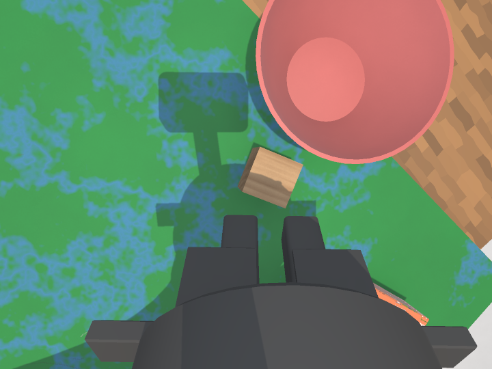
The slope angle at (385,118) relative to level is 58 deg.
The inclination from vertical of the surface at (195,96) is 90 deg.
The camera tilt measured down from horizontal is 81 deg.
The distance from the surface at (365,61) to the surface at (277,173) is 105 mm.
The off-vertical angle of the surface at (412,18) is 29 deg.
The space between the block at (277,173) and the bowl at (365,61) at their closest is 13 mm.
